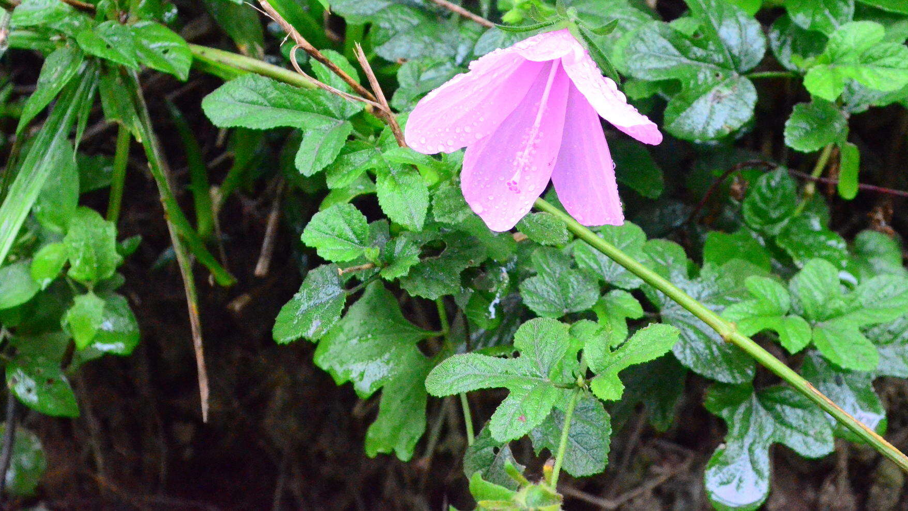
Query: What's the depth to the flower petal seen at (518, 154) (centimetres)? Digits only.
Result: 35.0
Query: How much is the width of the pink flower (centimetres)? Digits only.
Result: 7.7
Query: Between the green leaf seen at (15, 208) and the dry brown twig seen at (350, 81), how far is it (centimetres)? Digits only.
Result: 13.8
